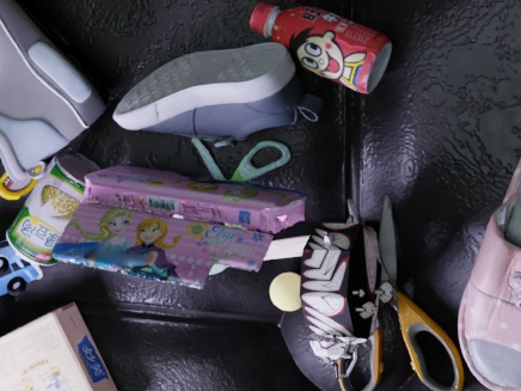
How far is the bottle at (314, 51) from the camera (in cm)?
107.5
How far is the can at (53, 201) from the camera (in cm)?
123.7
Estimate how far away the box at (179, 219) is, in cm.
111.4
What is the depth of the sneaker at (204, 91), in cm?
112.5
